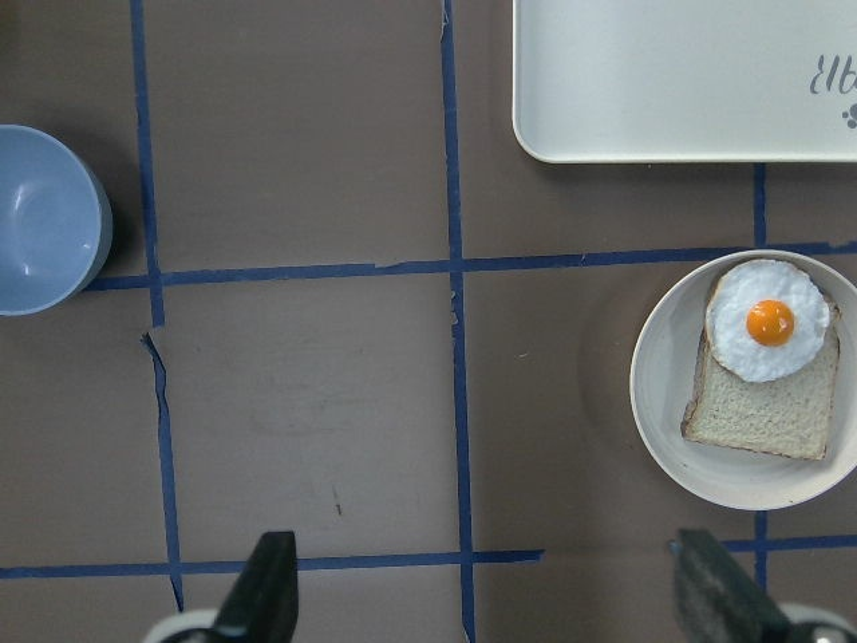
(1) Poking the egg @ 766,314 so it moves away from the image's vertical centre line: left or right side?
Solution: Left
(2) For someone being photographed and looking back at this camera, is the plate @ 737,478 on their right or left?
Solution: Left
